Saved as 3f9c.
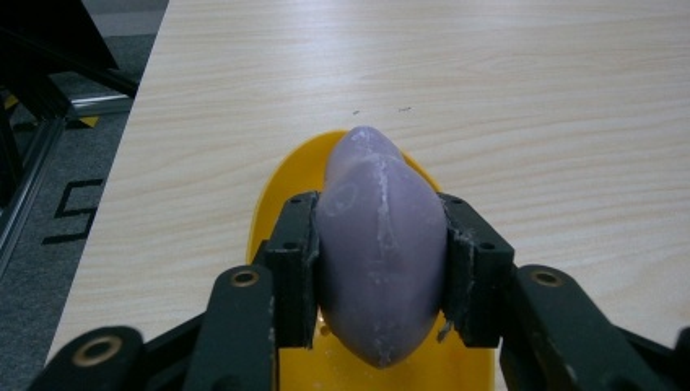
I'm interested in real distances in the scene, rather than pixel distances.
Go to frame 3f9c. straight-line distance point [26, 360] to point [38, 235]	32.1 centimetres
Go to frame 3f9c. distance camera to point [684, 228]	18.9 centimetres
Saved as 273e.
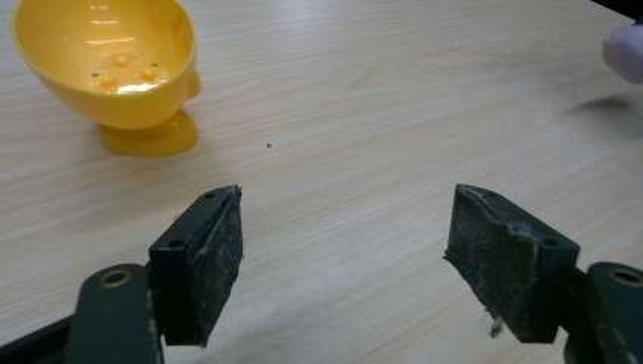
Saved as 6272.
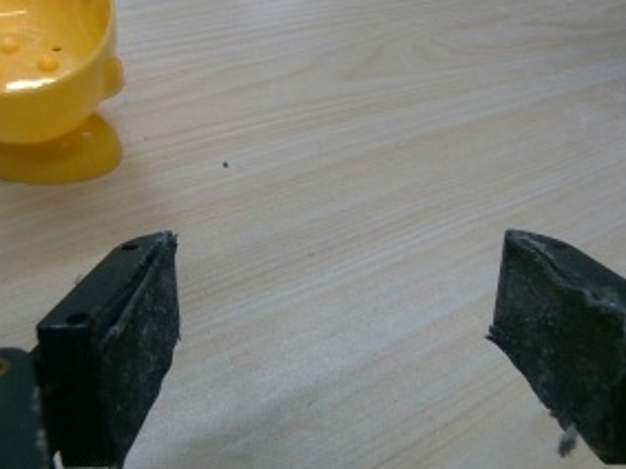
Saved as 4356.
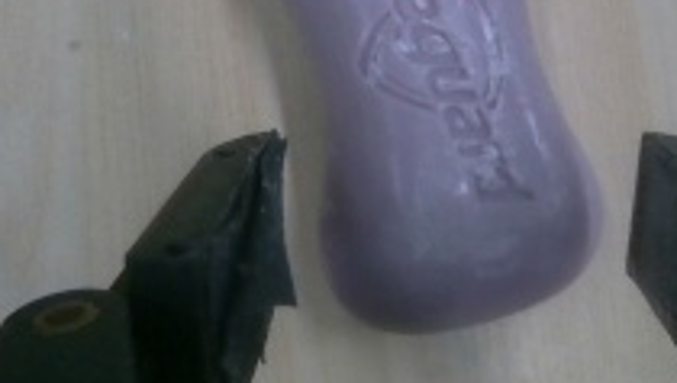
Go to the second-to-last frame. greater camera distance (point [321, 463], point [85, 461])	Point [321, 463]
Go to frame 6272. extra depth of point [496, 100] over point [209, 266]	9.3 centimetres
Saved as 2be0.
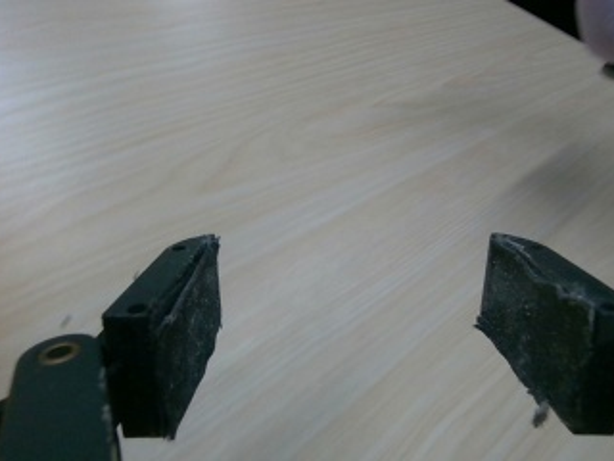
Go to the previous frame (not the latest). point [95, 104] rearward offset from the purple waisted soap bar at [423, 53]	2.6 centimetres
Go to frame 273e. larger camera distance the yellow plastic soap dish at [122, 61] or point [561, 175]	Point [561, 175]
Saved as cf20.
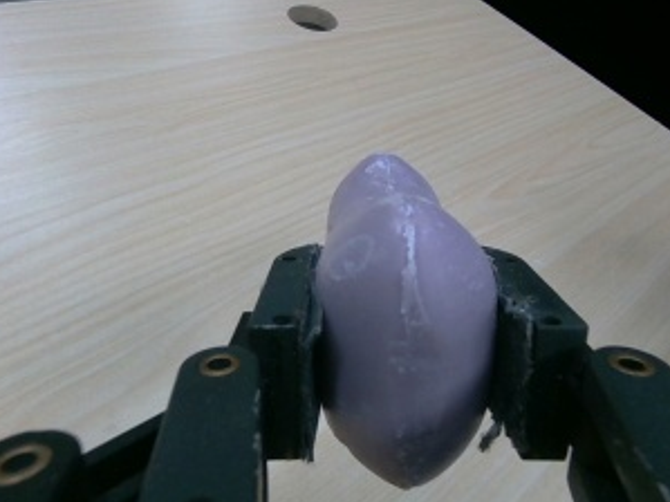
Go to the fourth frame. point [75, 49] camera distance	13.5 centimetres
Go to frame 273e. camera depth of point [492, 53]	34.1 centimetres
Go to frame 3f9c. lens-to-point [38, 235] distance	90.5 centimetres
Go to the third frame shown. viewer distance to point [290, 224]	18.3 centimetres
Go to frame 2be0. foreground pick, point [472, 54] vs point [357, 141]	Point [357, 141]
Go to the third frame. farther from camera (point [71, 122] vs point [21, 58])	Point [21, 58]
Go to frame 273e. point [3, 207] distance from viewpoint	15.0 centimetres
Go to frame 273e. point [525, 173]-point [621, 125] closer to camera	Point [525, 173]
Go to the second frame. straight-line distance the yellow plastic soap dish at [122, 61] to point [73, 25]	3.1 centimetres
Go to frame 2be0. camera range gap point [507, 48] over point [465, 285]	22.5 centimetres
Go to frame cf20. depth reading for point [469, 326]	7.8 centimetres
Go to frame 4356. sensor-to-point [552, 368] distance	14.9 centimetres
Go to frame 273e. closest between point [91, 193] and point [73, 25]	Point [91, 193]
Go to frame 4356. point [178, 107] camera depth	13.8 centimetres
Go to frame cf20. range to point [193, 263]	27.3 centimetres
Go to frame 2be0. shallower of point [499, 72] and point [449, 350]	Point [449, 350]
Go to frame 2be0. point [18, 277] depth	18.1 centimetres
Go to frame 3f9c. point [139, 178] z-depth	21.3 centimetres
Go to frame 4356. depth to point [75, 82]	13.6 centimetres
